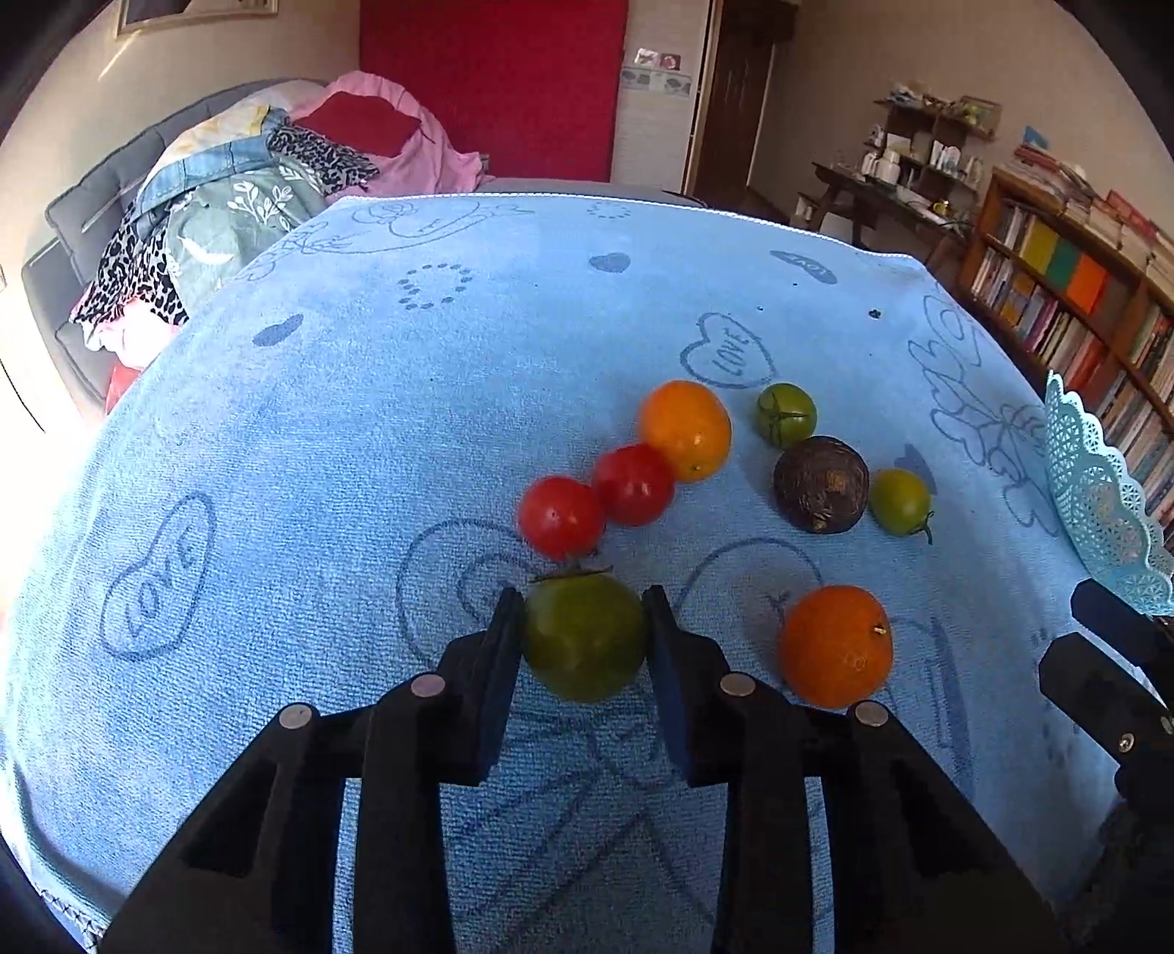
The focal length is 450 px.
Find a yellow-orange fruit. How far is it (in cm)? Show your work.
Position in the image: (687, 430)
Edge pixels: (652, 391), (723, 465)
Span in pixels = √((723 − 652)² + (465 − 391)²) = 103 px
True span ≈ 3.9 cm
Distance = focal length × true span ÷ span in pixels = 450 × 3.9 ÷ 103 = 17.0 cm
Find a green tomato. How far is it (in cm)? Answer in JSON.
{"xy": [584, 637], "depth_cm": 9.9}
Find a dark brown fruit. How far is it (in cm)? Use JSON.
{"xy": [820, 483], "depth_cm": 15.4}
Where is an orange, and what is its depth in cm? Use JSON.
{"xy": [835, 644], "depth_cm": 10.6}
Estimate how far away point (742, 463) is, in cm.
18.5
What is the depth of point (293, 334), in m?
0.218
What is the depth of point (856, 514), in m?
0.153
